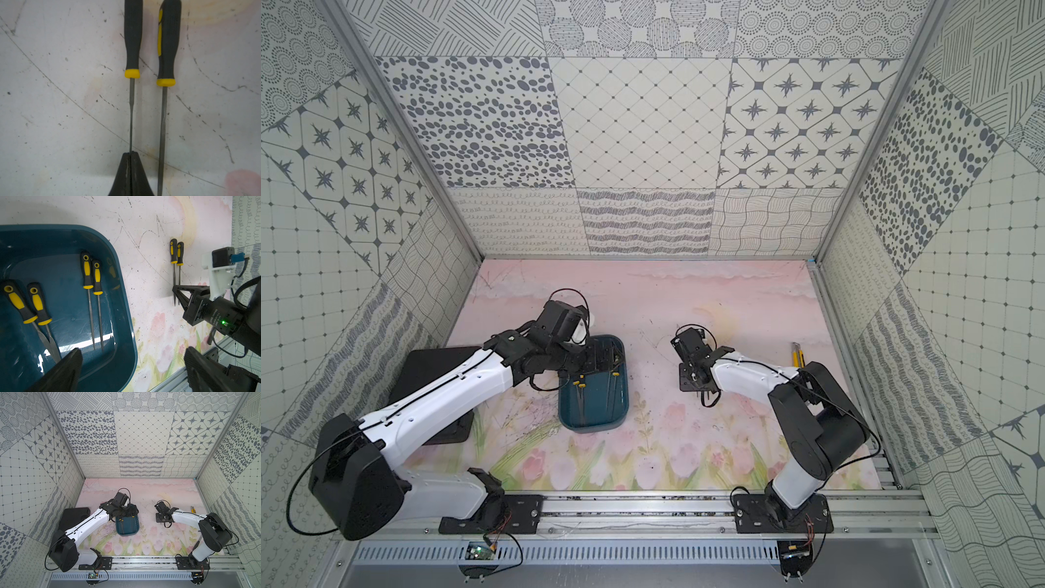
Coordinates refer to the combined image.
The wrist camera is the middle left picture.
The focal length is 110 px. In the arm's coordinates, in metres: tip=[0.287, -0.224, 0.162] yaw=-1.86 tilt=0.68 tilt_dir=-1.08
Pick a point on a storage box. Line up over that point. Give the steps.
Storage box: at (55, 238)
Where the gripper would land: (97, 317)
Error right in the picture ≈ -0.063 m
Error up in the picture ≈ 0.117 m
Picture right, in the arm's axes = (cos(yaw), sin(yaw)) = (cos(-1.86), sin(-1.86)) = (-0.285, -0.958)
Picture up, in the arm's axes = (-sin(yaw), cos(yaw)) = (0.958, -0.285)
Move = error right · picture right + error up · picture up = -0.063 · (-0.285, -0.958) + 0.117 · (0.958, -0.285) = (0.130, 0.027) m
Target = tip + move = (0.287, -0.224) + (0.130, 0.027) = (0.417, -0.197) m
Distance to move = √(0.130² + 0.027²) = 0.133 m
Already lined up (within 0.02 m)? 0.133 ≥ 0.02, so no
